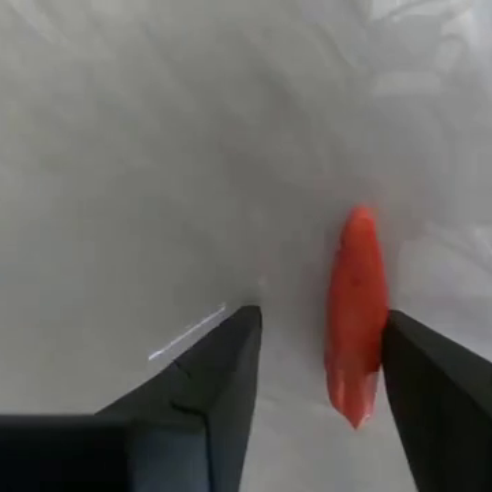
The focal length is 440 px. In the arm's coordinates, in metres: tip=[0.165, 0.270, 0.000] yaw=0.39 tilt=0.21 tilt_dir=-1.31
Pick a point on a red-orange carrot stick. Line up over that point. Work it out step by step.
Red-orange carrot stick: at (357, 315)
Spot straight below the gripper: (326, 325)
Gap right in the picture ≈ 0.005 m
Gap up in the picture ≈ 0.011 m
Picture right, in the arm's axes = (cos(yaw), sin(yaw)) = (cos(0.39), sin(0.39)) = (0.925, 0.380)
Picture up, in the arm's axes = (-sin(yaw), cos(yaw)) = (-0.380, 0.925)
Move = gap right × picture right + gap up × picture up = 0.005 × (0.925, 0.380) + 0.011 × (-0.380, 0.925) = (0.000, 0.012) m
Target = tip + move = (0.165, 0.270) + (0.000, 0.012) = (0.165, 0.282) m
Distance to move = √(0.000² + 0.012²) = 0.012 m
Lined up before moving (within 0.02 m)? 0.012 < 0.02, so yes
